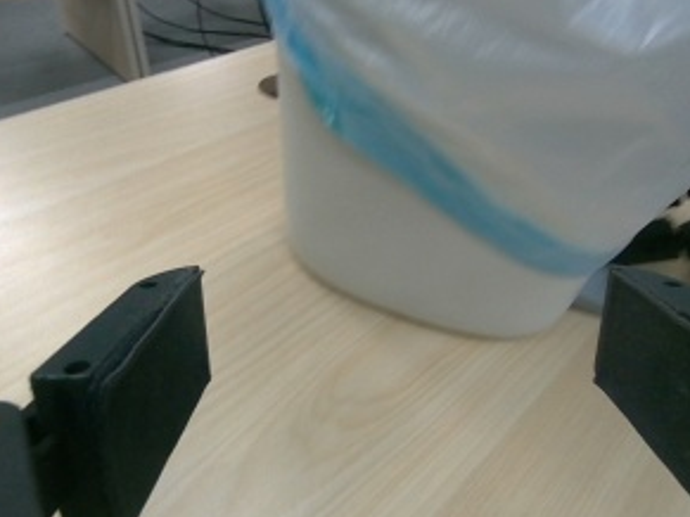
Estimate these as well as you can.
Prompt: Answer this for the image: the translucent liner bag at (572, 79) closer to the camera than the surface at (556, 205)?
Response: Yes.

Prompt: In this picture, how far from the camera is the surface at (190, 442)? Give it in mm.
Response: 234 mm.

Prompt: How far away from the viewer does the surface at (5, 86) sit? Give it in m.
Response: 1.624 m.

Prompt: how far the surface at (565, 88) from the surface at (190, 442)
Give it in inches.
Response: 8.2 in.

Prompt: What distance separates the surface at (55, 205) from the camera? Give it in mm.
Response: 328 mm.

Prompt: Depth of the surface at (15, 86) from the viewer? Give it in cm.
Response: 162.9 cm.

